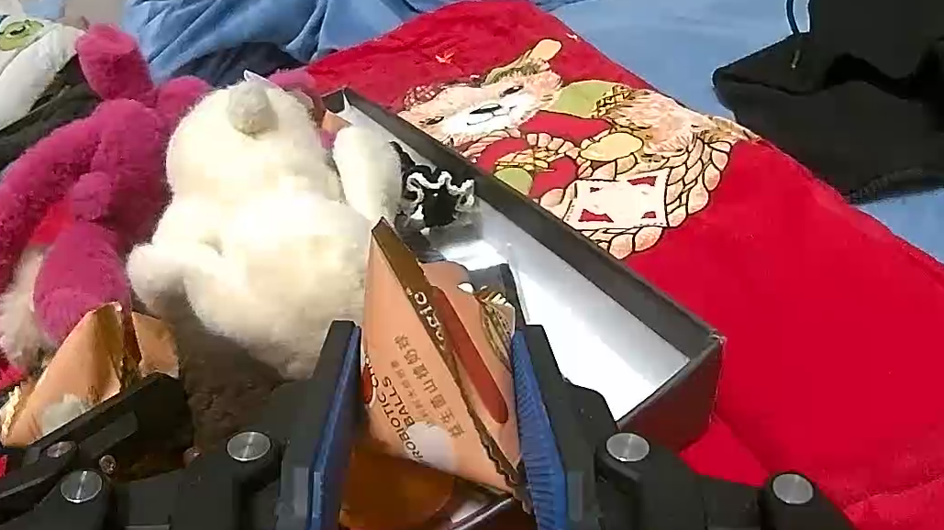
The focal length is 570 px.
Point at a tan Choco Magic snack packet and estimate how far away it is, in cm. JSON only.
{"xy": [435, 332], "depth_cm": 10.2}
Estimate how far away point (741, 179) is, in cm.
21.2
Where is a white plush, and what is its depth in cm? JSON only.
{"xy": [261, 237], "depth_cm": 14.9}
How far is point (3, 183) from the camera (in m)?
0.194
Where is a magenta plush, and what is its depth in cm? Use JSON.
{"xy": [98, 166], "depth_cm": 21.4}
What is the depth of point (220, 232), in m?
0.155
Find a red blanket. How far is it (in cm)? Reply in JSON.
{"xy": [873, 373], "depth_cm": 12.1}
